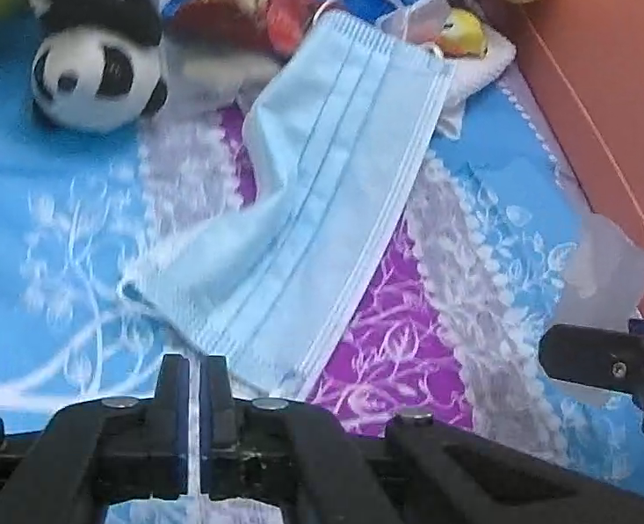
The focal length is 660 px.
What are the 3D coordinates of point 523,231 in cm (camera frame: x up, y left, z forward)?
(1.4, -10.5, 33.1)

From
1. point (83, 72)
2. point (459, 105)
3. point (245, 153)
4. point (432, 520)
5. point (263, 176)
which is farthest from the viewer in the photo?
point (459, 105)

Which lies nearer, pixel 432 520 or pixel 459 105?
pixel 432 520

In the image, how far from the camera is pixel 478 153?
36.5 cm

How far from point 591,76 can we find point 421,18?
11.7cm

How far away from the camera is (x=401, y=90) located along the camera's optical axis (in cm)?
30.5

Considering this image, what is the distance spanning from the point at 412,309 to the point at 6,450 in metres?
0.213

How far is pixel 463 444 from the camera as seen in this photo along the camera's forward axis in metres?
0.096

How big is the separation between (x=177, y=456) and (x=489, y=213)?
0.266 m

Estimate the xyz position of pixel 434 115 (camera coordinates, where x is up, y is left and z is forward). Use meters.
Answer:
(0.067, -0.053, 0.299)

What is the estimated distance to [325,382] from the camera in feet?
0.843

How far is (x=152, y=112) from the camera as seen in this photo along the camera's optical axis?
0.288 metres

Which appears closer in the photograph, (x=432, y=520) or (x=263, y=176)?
(x=432, y=520)

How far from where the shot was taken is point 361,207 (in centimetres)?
29.1

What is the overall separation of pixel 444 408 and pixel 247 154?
149 mm

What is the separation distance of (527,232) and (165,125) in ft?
0.625

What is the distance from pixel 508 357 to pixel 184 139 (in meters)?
0.181

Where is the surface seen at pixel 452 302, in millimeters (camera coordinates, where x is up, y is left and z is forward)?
(-18, -60, 295)

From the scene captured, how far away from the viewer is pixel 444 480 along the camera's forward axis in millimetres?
83

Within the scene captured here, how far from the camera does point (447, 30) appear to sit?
383 mm

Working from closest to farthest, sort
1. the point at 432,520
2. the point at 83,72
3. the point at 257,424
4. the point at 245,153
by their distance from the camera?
the point at 432,520 → the point at 257,424 → the point at 83,72 → the point at 245,153

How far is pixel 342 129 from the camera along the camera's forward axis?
300 millimetres

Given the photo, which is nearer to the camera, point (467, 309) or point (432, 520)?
point (432, 520)
